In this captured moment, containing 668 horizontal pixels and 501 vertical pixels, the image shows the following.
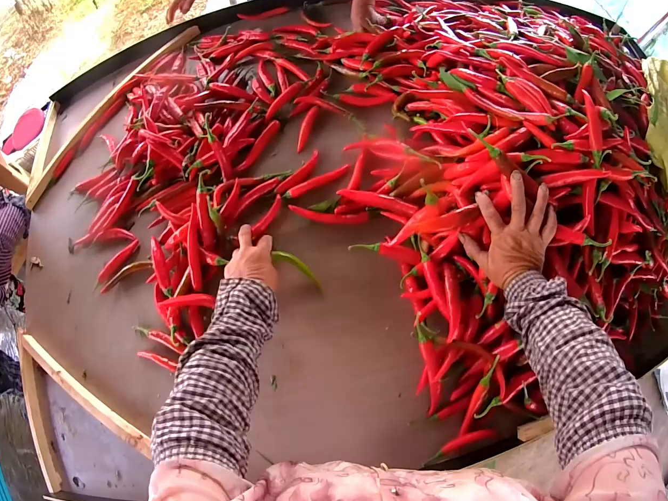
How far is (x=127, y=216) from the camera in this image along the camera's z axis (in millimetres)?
573

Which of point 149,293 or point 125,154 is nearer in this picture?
point 149,293

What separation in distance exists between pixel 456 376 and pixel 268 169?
1.582 feet

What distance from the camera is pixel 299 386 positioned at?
48.5 cm

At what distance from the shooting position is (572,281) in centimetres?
39.1

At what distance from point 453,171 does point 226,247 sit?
1.279 feet

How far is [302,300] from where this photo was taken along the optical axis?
524mm

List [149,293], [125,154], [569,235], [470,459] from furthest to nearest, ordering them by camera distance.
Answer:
[125,154] → [149,293] → [470,459] → [569,235]

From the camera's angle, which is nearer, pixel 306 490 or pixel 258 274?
pixel 306 490

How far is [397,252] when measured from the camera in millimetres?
505

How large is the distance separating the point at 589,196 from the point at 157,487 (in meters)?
0.626

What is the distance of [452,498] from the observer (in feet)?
0.625

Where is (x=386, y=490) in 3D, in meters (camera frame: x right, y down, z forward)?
(0.042, 0.192, 0.212)

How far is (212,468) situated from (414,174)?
49.3 cm

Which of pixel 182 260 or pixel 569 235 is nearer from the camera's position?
pixel 569 235

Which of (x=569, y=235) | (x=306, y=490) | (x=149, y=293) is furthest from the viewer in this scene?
(x=149, y=293)

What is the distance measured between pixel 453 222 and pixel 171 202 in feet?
1.644

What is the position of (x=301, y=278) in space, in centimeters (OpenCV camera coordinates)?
(-5.3, 4.5, 53.2)

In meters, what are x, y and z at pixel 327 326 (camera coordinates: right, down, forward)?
(-0.010, 0.119, 0.510)

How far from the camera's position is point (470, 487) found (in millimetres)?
201

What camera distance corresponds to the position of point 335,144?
1.965 ft

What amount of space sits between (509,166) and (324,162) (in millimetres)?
326

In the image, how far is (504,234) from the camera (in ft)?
1.307
